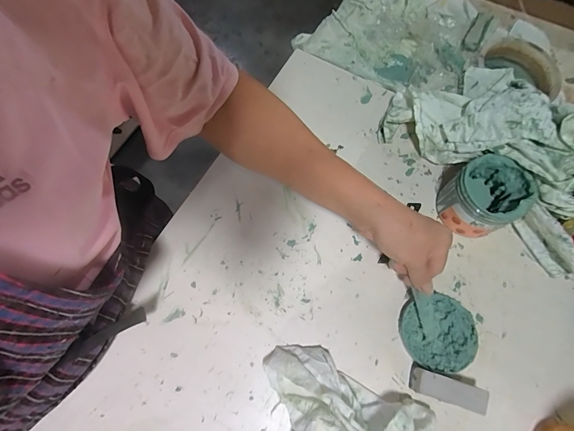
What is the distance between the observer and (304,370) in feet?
1.073

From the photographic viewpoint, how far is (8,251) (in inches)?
6.77

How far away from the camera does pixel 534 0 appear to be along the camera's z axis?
1.828 feet

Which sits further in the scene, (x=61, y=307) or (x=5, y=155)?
(x=61, y=307)

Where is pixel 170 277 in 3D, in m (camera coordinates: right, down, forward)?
(-0.145, 0.077, 0.393)

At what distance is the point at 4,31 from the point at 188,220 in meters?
0.282

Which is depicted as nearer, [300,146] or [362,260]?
[300,146]

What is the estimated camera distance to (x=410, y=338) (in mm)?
359

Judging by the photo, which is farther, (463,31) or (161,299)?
(463,31)

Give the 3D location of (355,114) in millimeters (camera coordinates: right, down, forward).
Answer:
(103, -152, 476)

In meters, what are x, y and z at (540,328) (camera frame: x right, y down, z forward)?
(0.302, 0.134, 0.375)

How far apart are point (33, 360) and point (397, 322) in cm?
34.3

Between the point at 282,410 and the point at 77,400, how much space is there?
22.1cm

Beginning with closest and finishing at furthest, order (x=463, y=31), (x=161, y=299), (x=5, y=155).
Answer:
(x=5, y=155) < (x=161, y=299) < (x=463, y=31)

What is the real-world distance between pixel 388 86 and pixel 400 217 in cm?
27.7

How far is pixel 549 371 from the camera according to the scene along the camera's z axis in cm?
35.8

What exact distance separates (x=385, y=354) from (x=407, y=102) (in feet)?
1.094

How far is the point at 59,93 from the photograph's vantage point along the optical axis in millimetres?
187

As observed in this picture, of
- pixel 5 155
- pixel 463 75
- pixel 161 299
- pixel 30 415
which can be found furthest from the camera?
pixel 463 75

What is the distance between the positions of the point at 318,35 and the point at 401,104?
225mm

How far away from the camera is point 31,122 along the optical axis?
0.173 meters

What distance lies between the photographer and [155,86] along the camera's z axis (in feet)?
0.790

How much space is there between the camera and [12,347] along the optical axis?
188 millimetres
